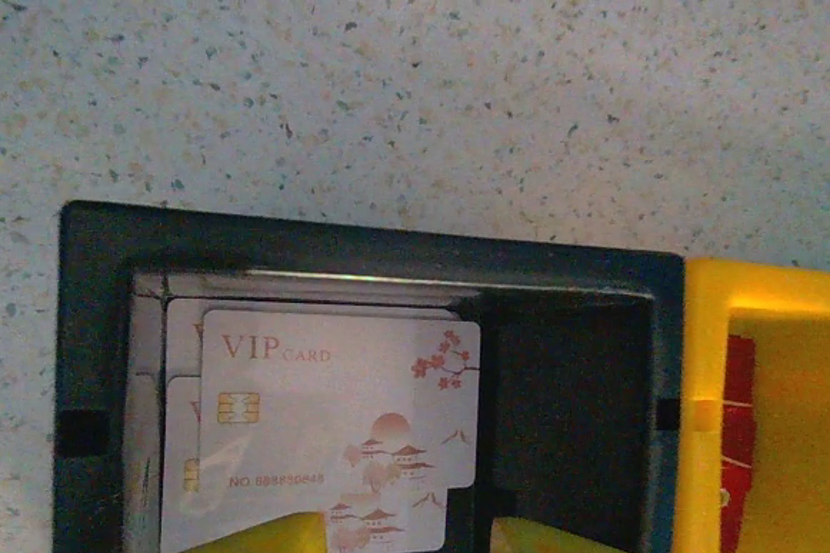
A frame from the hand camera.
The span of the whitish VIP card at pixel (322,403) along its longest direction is 8.5 cm.
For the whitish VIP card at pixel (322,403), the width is 5.3 cm.
